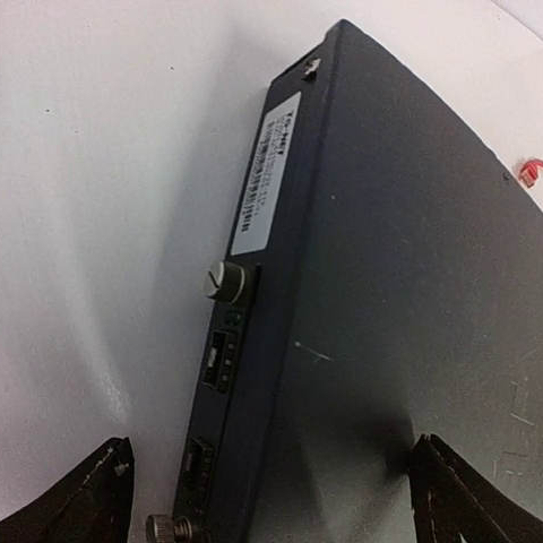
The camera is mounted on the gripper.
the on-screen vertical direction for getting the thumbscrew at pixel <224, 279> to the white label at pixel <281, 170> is up
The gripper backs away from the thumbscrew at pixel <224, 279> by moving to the right.
